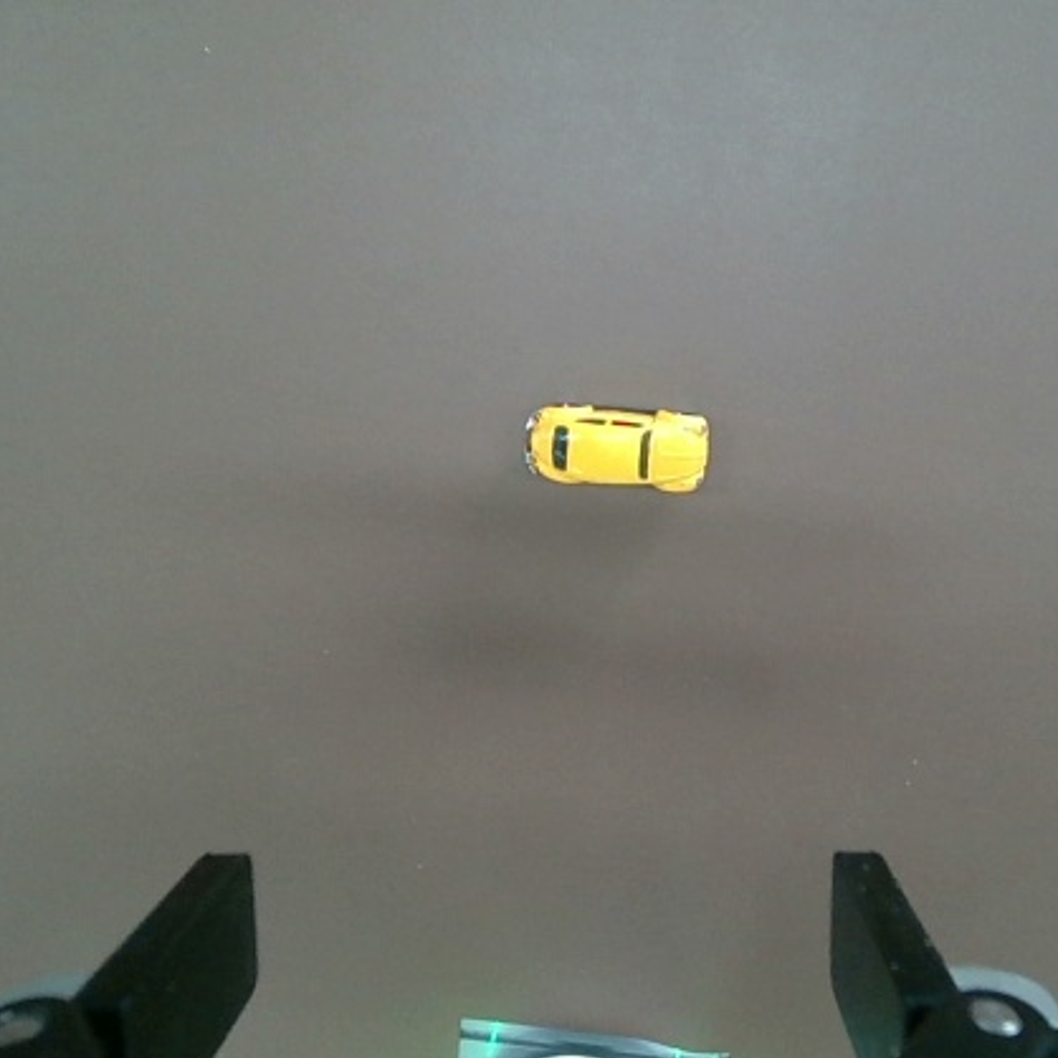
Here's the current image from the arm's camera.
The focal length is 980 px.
**Planning a pinch grasp: is the car at (580,446) narrower than the 2cm finger gap?
A. Yes
B. No**
B

**Longest side of the car at (580,446) — how long?
A. 16.1cm
B. 10.7cm**
B

